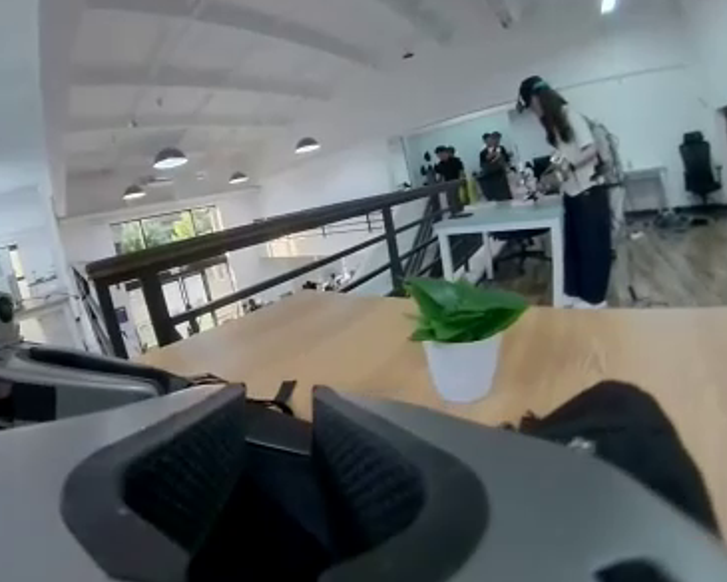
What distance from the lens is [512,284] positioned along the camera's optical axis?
2.850 meters

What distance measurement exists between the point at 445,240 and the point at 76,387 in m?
2.105

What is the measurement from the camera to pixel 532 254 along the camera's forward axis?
327.0 centimetres

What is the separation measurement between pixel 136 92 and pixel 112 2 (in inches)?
75.32

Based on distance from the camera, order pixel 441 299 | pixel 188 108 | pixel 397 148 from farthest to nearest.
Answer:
1. pixel 397 148
2. pixel 188 108
3. pixel 441 299

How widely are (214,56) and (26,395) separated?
5181 millimetres

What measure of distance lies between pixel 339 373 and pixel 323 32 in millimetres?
5211

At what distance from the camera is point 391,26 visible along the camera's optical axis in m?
3.983

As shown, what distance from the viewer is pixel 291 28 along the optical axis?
3.346 meters

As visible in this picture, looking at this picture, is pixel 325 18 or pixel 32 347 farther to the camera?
pixel 325 18

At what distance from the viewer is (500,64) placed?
14.788 ft

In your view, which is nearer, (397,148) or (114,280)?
(114,280)

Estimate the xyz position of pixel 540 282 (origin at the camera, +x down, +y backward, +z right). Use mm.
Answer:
(-43, -2785, 1643)

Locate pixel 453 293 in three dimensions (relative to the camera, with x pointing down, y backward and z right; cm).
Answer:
(0.5, -41.5, 11.9)

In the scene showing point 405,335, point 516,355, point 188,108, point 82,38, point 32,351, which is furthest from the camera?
point 188,108

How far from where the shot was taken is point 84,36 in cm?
169.8

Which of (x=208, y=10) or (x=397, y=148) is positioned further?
(x=397, y=148)

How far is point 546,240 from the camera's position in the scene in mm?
3684

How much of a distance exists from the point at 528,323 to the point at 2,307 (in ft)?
2.333

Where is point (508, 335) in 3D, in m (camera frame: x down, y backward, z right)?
(0.083, -0.552, 0.261)

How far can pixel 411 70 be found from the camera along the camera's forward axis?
209.53 inches

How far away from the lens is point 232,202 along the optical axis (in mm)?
6090
